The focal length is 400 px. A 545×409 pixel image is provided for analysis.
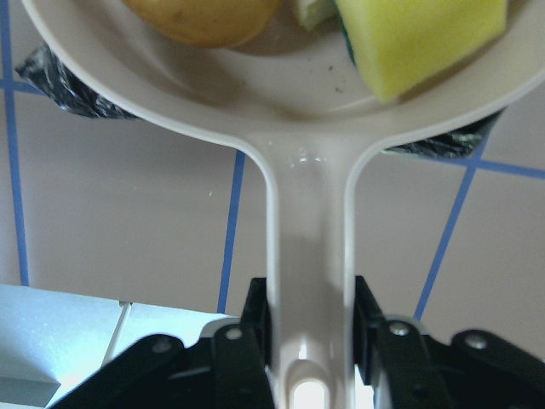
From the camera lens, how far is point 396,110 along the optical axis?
178mm

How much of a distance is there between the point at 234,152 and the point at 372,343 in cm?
32.1

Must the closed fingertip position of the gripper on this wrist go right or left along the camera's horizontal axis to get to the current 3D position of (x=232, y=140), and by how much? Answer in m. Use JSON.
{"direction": "left", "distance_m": 0.028}

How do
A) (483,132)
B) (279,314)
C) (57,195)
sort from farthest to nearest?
1. (57,195)
2. (483,132)
3. (279,314)

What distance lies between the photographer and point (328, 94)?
192 millimetres

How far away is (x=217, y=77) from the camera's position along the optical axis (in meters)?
0.187

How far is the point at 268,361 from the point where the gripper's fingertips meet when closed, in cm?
3.1

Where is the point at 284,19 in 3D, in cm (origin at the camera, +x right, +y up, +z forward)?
(0.3, 8.7, 18.8)

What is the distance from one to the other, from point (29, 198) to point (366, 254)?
15.00 inches

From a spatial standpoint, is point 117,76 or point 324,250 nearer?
point 324,250

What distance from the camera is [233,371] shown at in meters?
0.085

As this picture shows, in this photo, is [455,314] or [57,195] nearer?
[57,195]

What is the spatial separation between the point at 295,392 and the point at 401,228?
1.116 ft

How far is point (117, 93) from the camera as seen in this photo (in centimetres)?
14.8

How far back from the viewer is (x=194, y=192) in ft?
1.414

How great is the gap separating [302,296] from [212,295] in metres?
0.362

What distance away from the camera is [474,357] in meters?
0.098

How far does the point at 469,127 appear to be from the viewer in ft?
0.856

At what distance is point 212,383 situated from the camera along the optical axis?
0.083 m

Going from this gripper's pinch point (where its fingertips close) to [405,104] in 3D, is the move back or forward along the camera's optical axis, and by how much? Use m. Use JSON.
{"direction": "forward", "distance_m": 0.023}

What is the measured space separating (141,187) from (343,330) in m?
0.346

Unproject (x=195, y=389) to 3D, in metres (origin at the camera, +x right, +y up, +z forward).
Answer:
(-0.021, -0.047, 0.101)

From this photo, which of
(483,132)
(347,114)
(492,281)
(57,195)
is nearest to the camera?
(347,114)

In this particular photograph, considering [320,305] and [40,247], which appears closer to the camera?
[320,305]

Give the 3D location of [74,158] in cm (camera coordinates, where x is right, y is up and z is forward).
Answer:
(-21.6, 4.7, 42.0)

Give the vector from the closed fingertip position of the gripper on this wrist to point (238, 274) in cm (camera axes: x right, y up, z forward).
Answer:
(-6.0, -4.5, 30.9)

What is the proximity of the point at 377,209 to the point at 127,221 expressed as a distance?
27.8 centimetres
